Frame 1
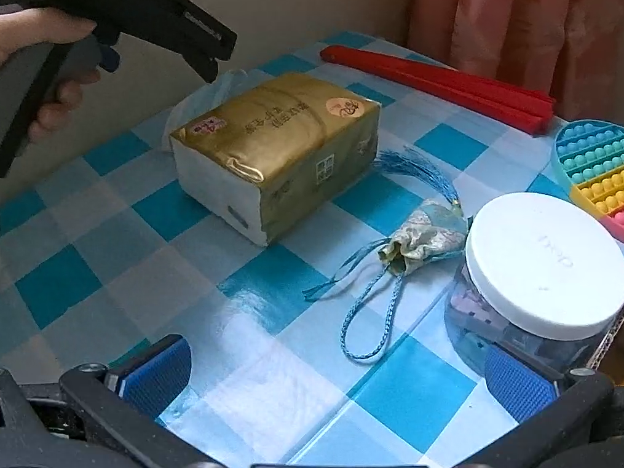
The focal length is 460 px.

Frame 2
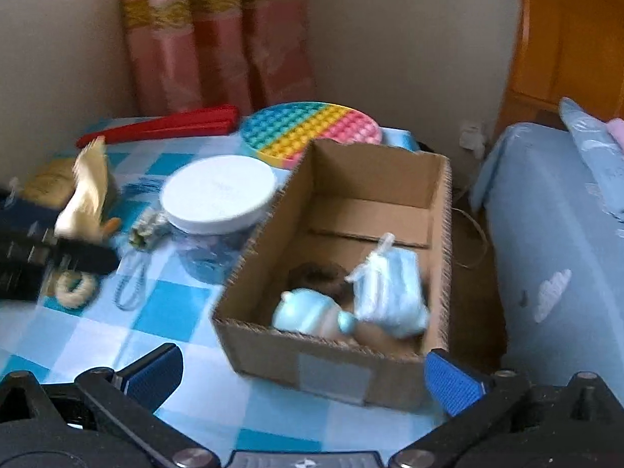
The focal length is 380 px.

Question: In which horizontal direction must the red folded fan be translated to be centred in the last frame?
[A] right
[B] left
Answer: A

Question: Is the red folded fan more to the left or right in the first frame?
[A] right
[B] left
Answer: A

